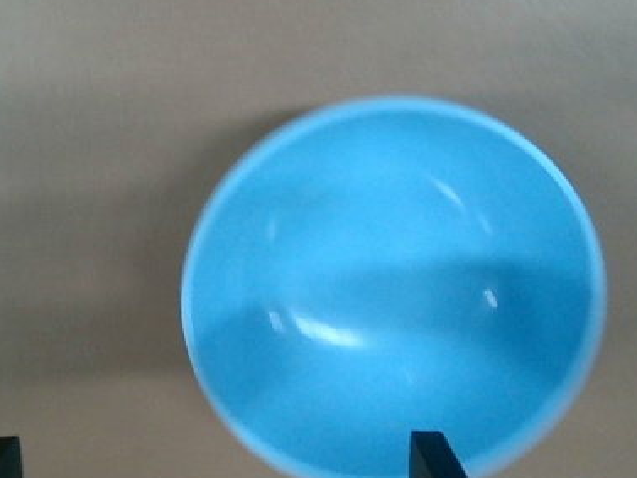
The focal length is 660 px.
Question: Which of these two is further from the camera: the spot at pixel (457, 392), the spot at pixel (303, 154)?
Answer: spot at pixel (457, 392)

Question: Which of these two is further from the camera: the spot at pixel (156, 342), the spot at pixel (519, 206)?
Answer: spot at pixel (156, 342)

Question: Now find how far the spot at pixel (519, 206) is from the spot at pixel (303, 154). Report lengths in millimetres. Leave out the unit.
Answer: 75

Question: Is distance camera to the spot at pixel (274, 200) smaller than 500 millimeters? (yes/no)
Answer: yes

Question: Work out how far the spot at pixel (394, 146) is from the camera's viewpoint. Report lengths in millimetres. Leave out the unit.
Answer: 231

